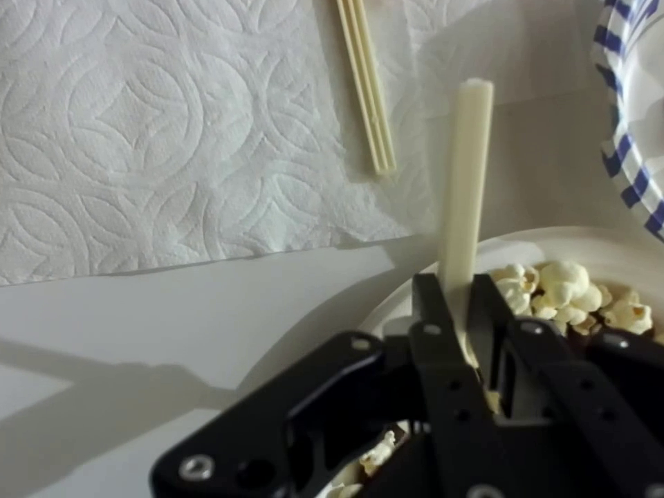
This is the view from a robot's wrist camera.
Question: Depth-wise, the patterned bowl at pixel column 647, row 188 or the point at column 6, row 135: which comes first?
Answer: the patterned bowl at pixel column 647, row 188

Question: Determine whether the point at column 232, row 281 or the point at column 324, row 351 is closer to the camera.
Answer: the point at column 324, row 351

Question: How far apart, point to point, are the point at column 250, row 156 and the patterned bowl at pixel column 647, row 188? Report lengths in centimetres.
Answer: about 15.2 cm

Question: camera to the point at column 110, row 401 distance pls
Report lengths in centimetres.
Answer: about 21.1 cm

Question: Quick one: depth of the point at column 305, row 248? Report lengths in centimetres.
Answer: about 21.1 cm

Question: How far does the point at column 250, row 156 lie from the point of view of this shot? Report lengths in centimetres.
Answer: about 21.0 cm

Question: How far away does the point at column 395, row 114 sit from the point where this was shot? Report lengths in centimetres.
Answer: about 21.0 cm

